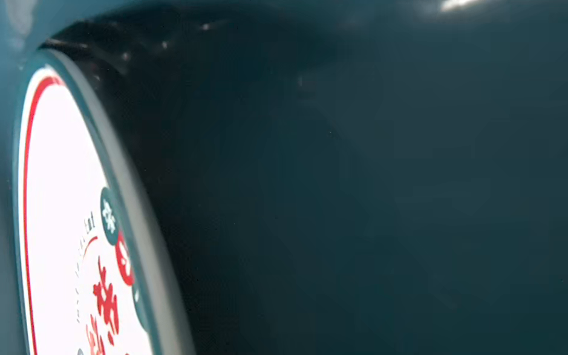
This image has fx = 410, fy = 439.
Operator: Quick one: depth of the point at (558,44)? Use mm.
Robot: 58 mm
Operator: Depth reading at the point at (36,230)? Use mm.
Robot: 170 mm
Operator: what is distance of the point at (3,297) to the camera
Use mm.
Robot: 192 mm
